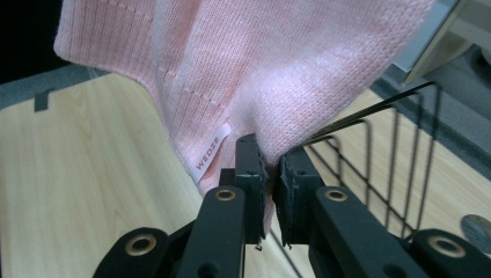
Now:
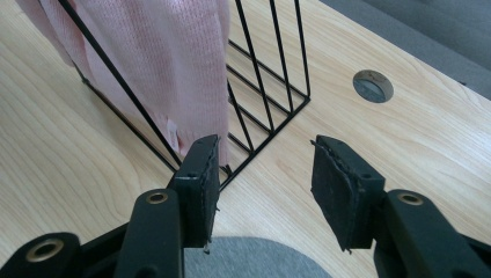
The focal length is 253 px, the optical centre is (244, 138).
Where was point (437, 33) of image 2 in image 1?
out of view
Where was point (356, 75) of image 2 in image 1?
[463, 218]
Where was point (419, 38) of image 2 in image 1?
out of view
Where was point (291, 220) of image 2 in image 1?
out of view
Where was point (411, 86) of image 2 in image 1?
out of view
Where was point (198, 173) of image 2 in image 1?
on the gripper
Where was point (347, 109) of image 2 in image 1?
hidden
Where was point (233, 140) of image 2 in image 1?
hidden
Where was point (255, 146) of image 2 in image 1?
hidden
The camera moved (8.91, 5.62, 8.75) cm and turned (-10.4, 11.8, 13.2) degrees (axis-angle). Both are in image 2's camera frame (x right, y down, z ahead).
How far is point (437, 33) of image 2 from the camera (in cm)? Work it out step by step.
In image 1: out of view, so can't triangulate
Depth ~ 124.5 cm
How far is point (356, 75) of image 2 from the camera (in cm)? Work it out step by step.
In image 1: (463, 218)
Lens distortion: small
Without the rotation = (463, 218) rotated by (10.4, -11.8, -13.2) degrees = (387, 125)
Shift in y = 125 - 75 = 50 px
Pixels from centre = 125 - 138 = -13 px
Depth = (focal length * move down - pixels from centre * move ahead) / shift = (253 * 5.62 - (-13) * 8.75) / 50 = (1421.86 - (-113.75)) / 50 = 1535.61 / 50 = 30.7 cm
